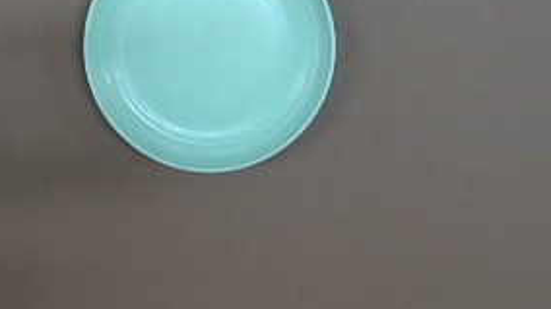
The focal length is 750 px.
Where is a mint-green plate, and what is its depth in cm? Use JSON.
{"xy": [212, 28], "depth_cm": 59.8}
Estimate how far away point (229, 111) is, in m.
0.615
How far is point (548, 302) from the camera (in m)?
0.669
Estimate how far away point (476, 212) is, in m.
0.646
